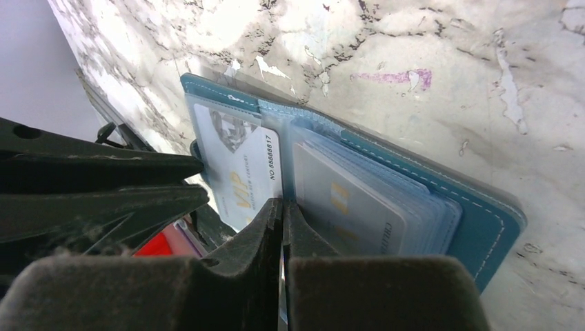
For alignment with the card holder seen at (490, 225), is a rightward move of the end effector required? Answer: yes
